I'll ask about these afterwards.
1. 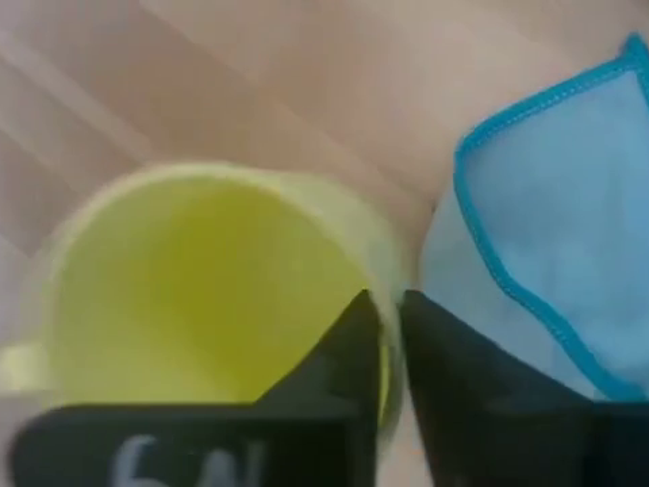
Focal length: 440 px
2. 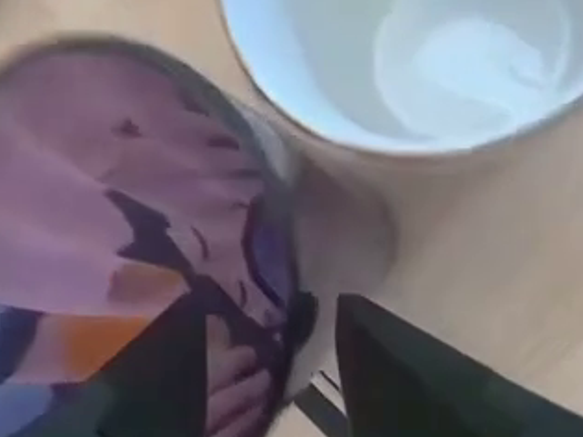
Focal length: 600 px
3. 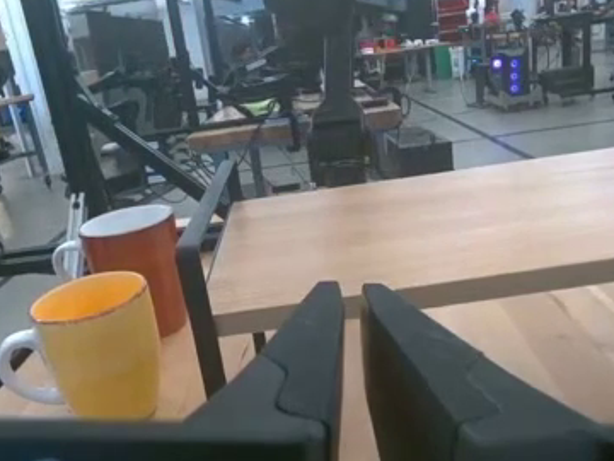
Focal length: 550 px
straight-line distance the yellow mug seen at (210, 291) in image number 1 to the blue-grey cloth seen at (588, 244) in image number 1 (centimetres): 12.9
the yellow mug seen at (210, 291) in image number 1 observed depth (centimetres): 14.7
